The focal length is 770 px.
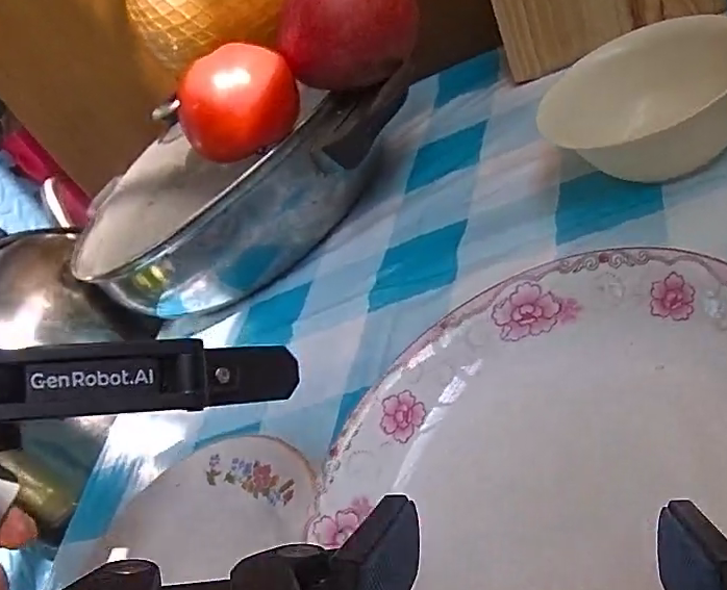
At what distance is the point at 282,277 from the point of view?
519 mm

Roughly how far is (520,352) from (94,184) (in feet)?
2.108

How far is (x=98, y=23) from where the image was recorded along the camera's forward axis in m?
0.672

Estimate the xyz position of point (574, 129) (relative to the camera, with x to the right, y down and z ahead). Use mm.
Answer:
(103, -84, 373)

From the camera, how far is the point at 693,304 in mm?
252

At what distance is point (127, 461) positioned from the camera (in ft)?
1.553

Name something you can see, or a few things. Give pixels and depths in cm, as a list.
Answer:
- stacked plates [209, 497]: 35.9 cm

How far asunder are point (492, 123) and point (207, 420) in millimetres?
261

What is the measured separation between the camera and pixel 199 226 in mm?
454

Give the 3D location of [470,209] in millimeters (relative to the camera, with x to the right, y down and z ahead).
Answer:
(60, -48, 438)

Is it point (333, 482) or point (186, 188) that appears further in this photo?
point (186, 188)

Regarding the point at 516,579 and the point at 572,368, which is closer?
the point at 516,579

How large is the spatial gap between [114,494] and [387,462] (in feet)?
0.779

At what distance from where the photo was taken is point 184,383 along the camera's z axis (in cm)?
22.1

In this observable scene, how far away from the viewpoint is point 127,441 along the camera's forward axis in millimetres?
493

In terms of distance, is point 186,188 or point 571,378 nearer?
point 571,378

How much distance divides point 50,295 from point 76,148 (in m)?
0.284

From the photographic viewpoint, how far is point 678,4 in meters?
0.451
